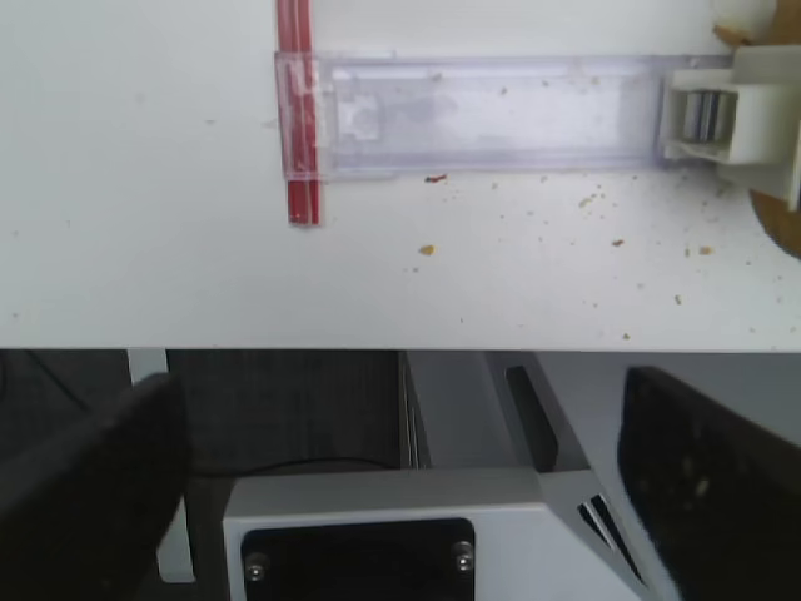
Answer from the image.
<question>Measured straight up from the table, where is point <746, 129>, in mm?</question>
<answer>46 mm</answer>
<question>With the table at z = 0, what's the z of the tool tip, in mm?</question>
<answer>100 mm</answer>
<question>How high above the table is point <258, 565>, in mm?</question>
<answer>34 mm</answer>
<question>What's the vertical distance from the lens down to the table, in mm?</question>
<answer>206 mm</answer>
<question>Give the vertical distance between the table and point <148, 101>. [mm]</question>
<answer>0 mm</answer>
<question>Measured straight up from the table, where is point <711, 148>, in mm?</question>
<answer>34 mm</answer>
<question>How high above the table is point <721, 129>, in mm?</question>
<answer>38 mm</answer>
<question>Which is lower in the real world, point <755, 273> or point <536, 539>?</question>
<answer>point <755, 273></answer>
